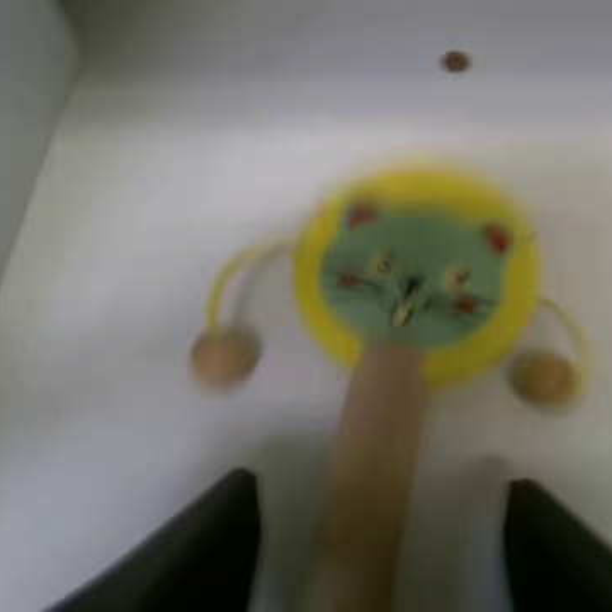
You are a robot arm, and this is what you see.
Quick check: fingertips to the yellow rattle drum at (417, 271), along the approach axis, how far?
around 1.6 inches
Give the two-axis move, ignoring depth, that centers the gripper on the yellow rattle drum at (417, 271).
0.2 inches right, 0.9 inches up
